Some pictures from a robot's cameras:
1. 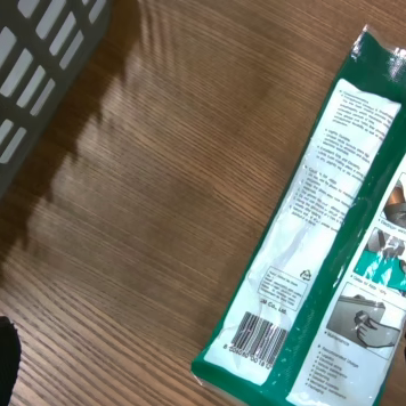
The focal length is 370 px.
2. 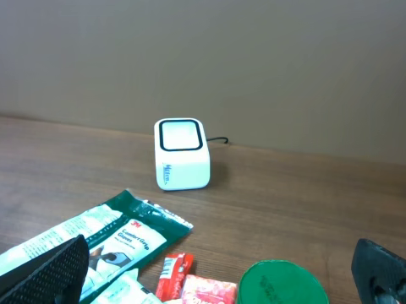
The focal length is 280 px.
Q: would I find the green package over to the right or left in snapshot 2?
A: left
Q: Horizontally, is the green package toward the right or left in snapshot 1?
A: right
